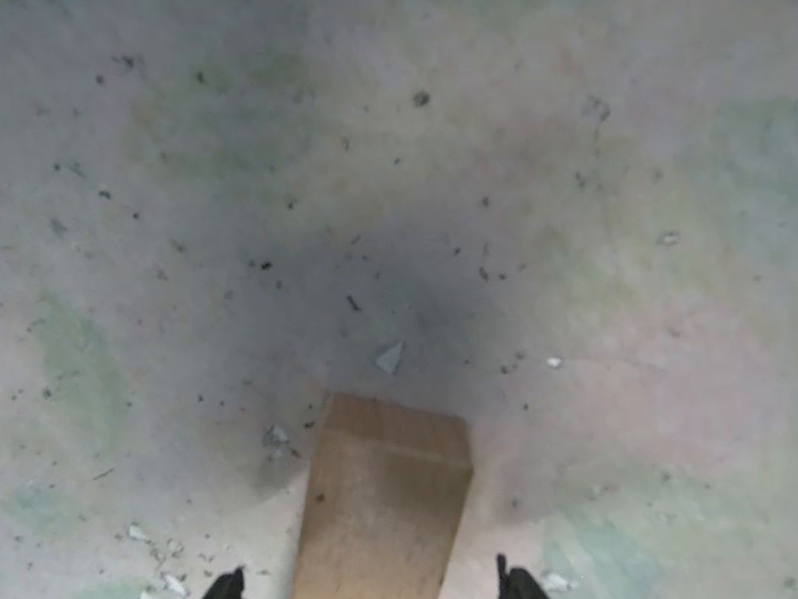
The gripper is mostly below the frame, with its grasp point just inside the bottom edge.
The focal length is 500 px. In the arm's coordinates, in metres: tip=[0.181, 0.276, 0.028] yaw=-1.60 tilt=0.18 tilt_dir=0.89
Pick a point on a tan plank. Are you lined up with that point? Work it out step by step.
Tan plank: at (375, 539)
Where the gripper would land: (362, 589)
Error right in the picture ≈ 0.002 m
Error up in the picture ≈ 0.012 m
Picture right, in the arm's axes = (cos(yaw), sin(yaw)) = (cos(-1.60), sin(-1.60)) = (-0.029, -1.000)
Picture up, in the arm's axes = (-sin(yaw), cos(yaw)) = (1.000, -0.029)
Move = error right · picture right + error up · picture up = 0.002 · (-0.029, -1.000) + 0.012 · (1.000, -0.029) = (0.012, -0.002) m
Goal = tip + move = (0.181, 0.276) + (0.012, -0.002) = (0.193, 0.274) m
Length of the move = √(0.012² + (-0.002)²) = 0.012 m
Lined up (within 0.02 m)? 0.012 < 0.02, so yes
